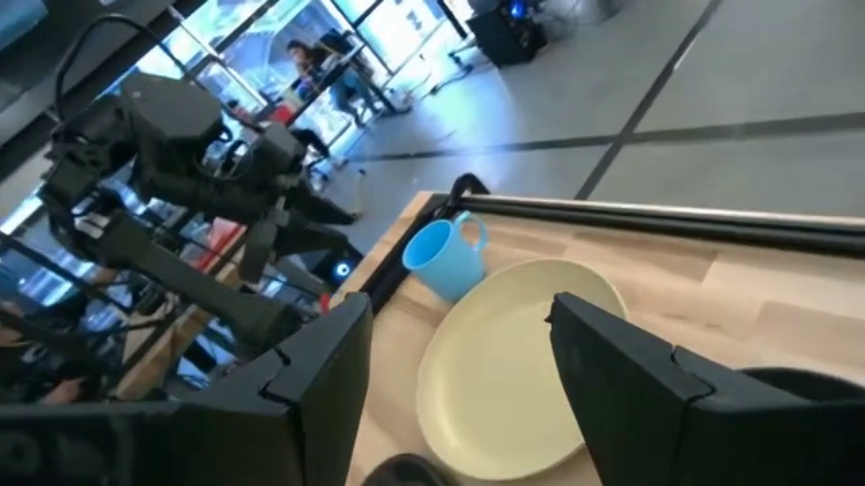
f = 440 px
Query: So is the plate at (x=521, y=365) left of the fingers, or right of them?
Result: Right.
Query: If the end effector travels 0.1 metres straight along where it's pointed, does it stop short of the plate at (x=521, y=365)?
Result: Yes.
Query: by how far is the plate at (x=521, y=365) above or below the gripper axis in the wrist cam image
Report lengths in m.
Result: Down 0.252 metres.
